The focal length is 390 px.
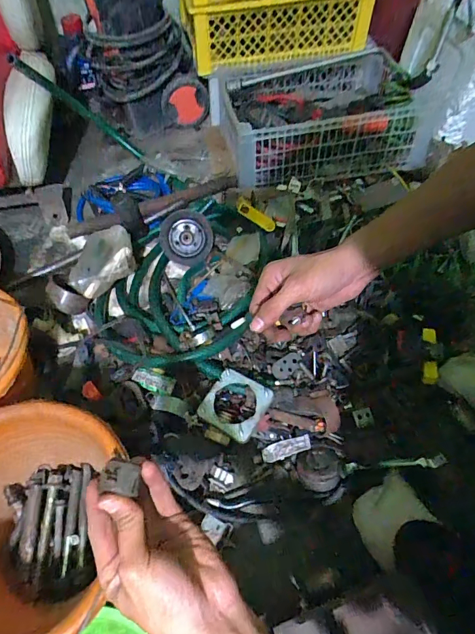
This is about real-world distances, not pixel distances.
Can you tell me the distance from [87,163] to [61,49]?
413mm

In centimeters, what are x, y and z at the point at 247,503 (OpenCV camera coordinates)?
(1.4, 26.5, 55.1)

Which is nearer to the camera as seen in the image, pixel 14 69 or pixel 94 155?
pixel 14 69

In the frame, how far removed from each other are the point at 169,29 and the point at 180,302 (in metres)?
0.636

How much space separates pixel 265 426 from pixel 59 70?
1137 millimetres

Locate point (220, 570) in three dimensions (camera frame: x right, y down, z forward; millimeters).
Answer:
(-12, 184, 280)

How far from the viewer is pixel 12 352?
0.513 meters

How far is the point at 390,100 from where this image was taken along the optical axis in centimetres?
80.6

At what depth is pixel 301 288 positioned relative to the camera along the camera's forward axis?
375mm

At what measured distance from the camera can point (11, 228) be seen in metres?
0.863

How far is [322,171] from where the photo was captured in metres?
0.851

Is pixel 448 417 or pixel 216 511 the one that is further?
pixel 448 417

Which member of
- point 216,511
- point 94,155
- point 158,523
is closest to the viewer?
point 158,523

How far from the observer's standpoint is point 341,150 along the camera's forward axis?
0.823m

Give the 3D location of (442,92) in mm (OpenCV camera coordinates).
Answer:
(408, -446, 792)

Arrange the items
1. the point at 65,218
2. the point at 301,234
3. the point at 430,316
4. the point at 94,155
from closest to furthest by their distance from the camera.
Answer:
the point at 430,316, the point at 301,234, the point at 65,218, the point at 94,155

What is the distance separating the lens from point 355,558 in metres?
0.513

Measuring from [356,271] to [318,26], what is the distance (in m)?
0.771

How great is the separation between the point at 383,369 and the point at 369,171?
18.46 inches

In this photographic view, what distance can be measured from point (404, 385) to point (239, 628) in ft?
1.556

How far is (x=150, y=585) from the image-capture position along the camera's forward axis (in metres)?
0.251

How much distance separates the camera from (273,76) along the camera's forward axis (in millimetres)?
921

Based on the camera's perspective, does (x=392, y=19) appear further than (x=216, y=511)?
Yes
